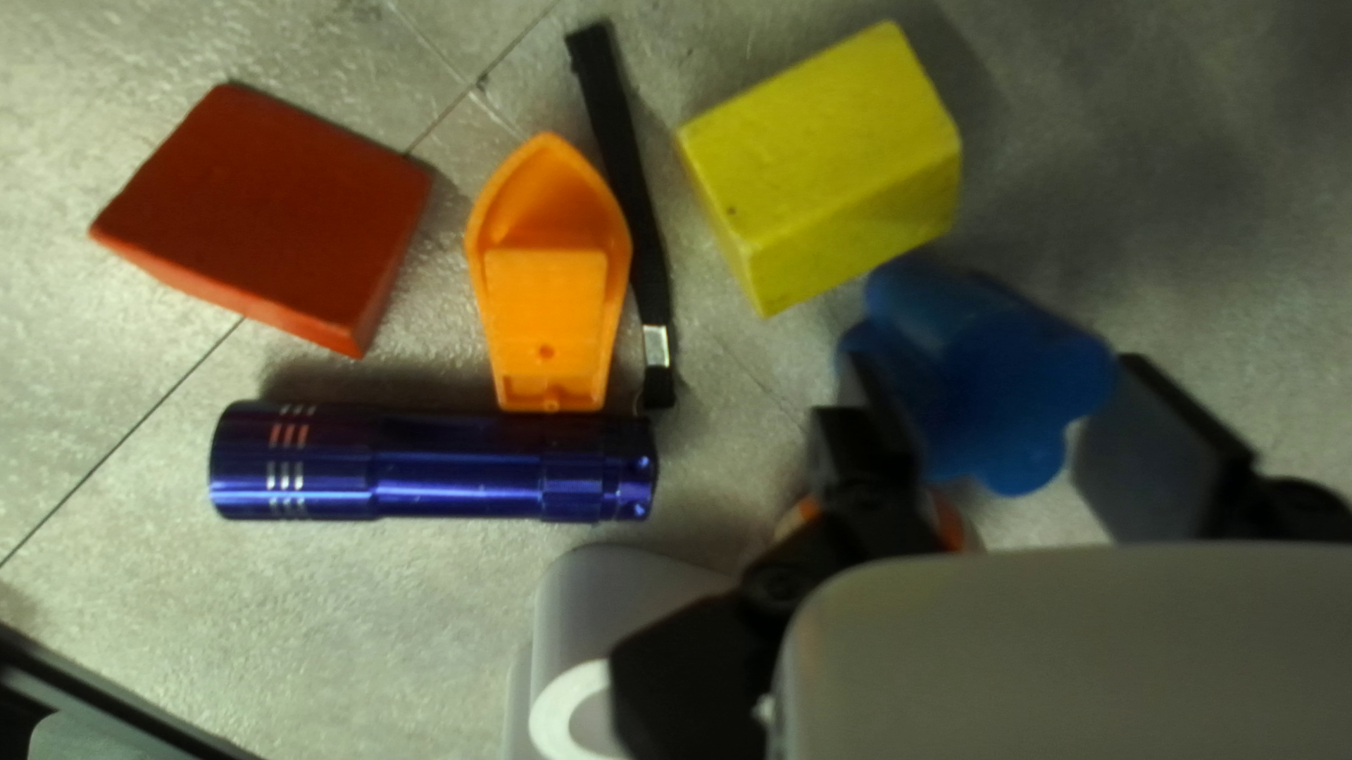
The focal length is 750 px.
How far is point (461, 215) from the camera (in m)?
0.154
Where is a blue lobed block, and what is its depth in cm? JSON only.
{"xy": [986, 372], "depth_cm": 13.7}
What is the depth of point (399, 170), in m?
0.144
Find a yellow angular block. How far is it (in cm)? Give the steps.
Pixel: (832, 162)
Opposite edges: (713, 225), (947, 110)
Apparent size = √((947 - 713)² + (225 - 110)²) = 261 px
True size ≈ 4.2 cm
Depth = focal length · true size / apparent size = 750 · 4.2 / 261 = 12.1 cm
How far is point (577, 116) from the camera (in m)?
0.148
